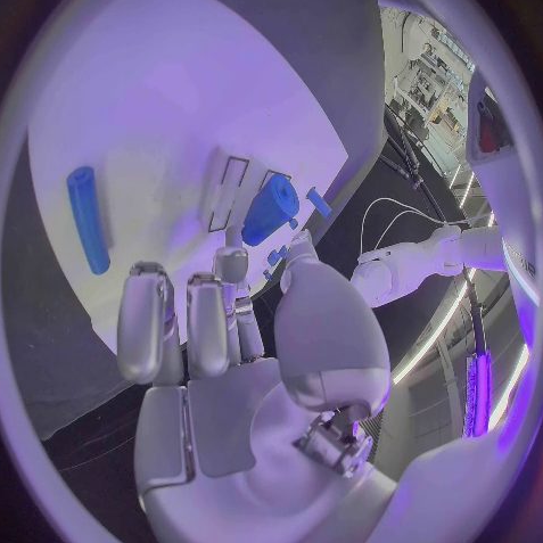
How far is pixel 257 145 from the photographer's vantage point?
106mm

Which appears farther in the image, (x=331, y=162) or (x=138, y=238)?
(x=331, y=162)

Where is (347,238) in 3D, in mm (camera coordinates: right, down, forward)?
(375, -129, 693)

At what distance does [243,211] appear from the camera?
0.143 m

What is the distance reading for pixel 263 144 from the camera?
0.109 metres

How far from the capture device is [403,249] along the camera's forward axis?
0.304 metres

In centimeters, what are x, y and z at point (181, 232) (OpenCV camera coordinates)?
(-7.4, -2.6, 11.2)

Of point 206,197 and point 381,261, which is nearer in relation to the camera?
point 206,197

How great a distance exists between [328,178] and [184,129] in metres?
0.258

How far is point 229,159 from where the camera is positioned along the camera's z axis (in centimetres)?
9.4

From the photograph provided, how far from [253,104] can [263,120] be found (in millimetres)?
16

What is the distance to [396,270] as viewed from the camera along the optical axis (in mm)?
295

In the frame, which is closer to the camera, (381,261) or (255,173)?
(255,173)

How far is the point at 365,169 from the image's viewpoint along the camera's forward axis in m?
0.455

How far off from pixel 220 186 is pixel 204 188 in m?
0.013

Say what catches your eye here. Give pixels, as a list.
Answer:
- blue rod [89,220]

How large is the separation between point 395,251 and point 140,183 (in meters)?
0.457

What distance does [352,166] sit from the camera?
321 millimetres
